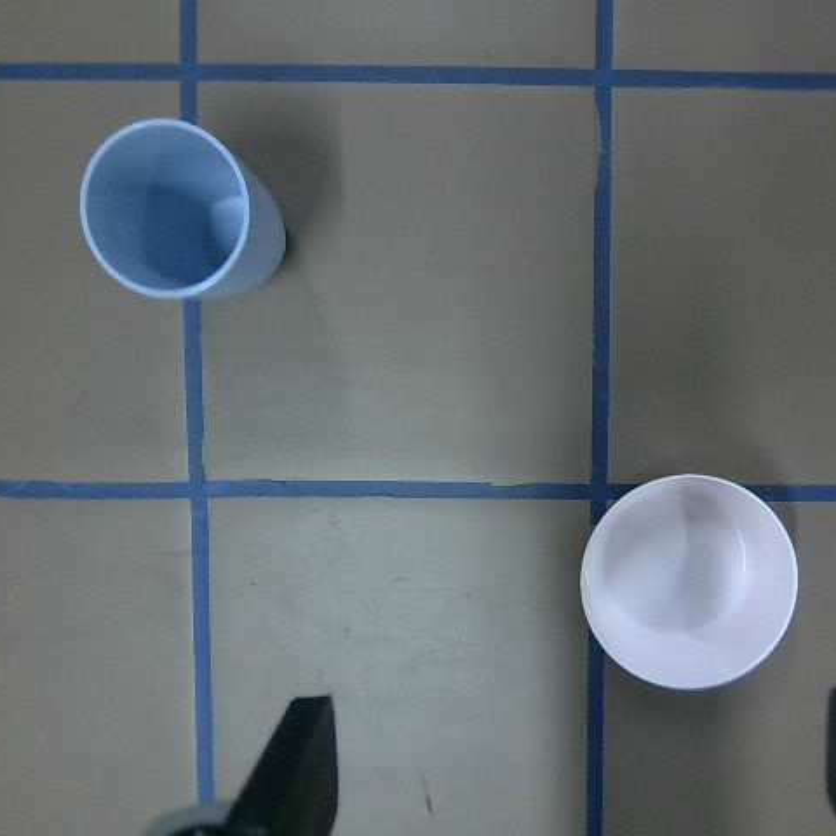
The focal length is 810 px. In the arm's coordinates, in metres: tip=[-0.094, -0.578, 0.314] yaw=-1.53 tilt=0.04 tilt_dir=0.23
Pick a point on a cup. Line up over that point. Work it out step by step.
Cup: pixel (182, 225)
Spot straight below the gripper: (538, 477)
Offset right in the picture ≈ -0.205 m
Offset up in the picture ≈ 0.149 m
Picture right, in the arm's axes = (cos(yaw), sin(yaw)) = (cos(-1.53), sin(-1.53)) = (0.041, -0.999)
Picture up, in the arm's axes = (-sin(yaw), cos(yaw)) = (0.999, 0.041)
Move = offset right × picture right + offset up × picture up = -0.205 × (0.041, -0.999) + 0.149 × (0.999, 0.041) = (0.140, 0.211) m
New position = tip + move = (-0.094, -0.578) + (0.140, 0.211) = (0.046, -0.367) m
Distance to move = √(0.140² + 0.211²) = 0.253 m
Lined up to begin with (within 0.02 m)? 0.253 ≥ 0.02, so no
